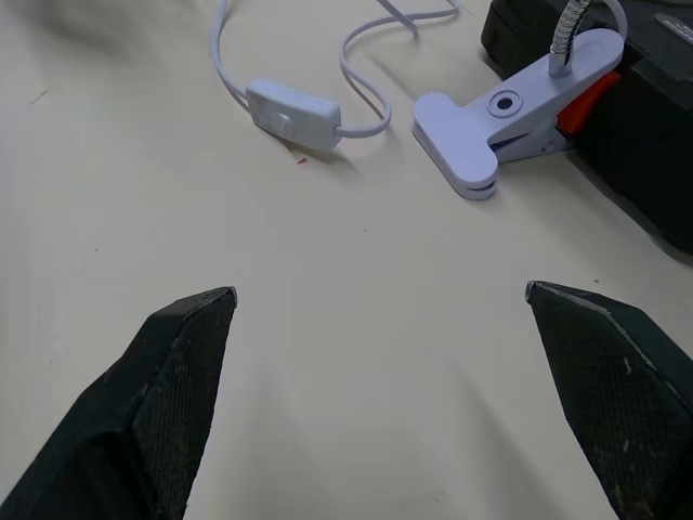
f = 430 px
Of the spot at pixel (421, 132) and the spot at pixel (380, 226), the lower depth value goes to the spot at pixel (380, 226).
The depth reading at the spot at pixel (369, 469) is 15 centimetres.
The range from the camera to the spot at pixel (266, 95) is 23 centimetres.
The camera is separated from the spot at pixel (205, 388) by 8 centimetres.
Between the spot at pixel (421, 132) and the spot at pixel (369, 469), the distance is 19 centimetres.
